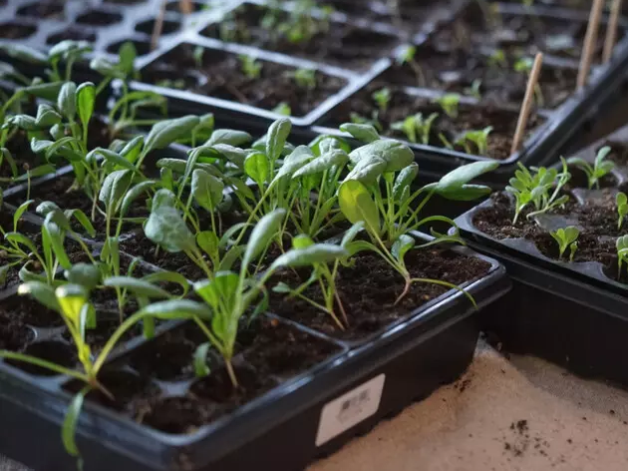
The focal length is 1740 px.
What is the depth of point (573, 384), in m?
1.088
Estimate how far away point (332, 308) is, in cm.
102.1
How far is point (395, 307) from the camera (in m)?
1.032
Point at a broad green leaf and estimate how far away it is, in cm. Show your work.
Pixel: (310, 255)
Opposite edges: (271, 263), (348, 250)
Apparent size = sqrt((348 - 271)^2 + (263 - 250)^2) = 78 px
Real size ≈ 4.2 cm
Depth = focal length * real size / apparent size = 1740 * 4.2 / 78 = 93.7 cm
